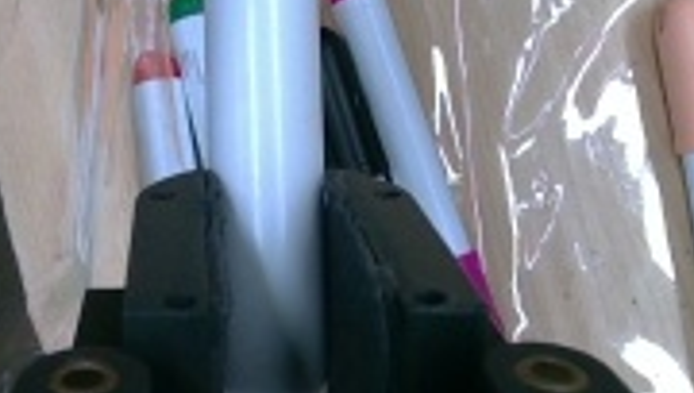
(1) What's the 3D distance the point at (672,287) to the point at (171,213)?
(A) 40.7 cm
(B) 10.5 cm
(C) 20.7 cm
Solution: C
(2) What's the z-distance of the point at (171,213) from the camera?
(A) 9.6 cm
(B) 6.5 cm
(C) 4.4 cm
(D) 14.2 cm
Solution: A
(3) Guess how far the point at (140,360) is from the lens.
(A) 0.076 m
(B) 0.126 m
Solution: A
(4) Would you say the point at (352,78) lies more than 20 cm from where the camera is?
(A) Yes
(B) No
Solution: A
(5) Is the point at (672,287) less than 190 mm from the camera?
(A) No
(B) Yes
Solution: A
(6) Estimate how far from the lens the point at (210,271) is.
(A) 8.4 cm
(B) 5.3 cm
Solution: A
